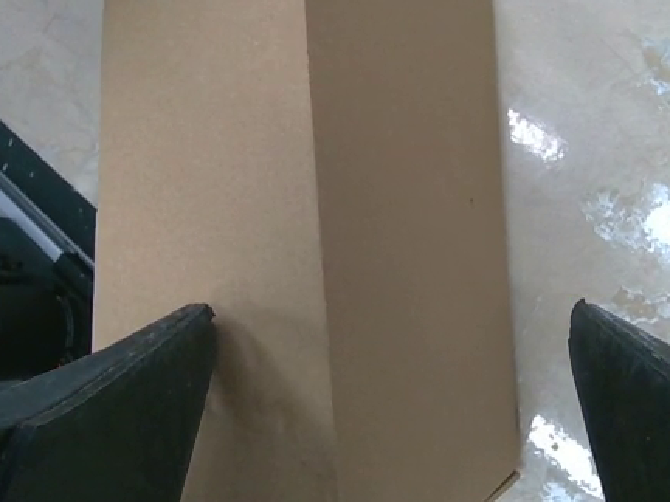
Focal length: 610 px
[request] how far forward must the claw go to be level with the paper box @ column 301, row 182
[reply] About 0.027 meters along the axis.
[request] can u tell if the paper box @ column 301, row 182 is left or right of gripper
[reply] I'm going with left.
